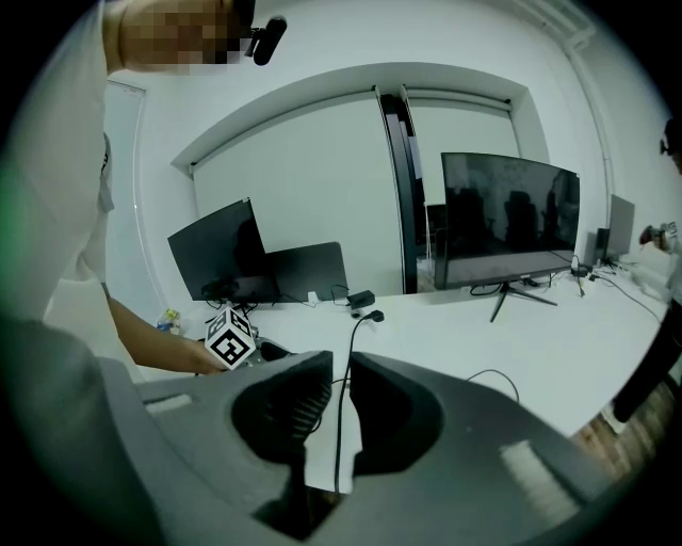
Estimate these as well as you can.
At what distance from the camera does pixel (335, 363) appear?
Somewhere near 37.3cm.
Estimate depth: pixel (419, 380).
About 6.0cm from the camera.
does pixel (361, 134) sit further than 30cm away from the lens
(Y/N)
Y
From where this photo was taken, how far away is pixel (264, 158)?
71.9cm or so.
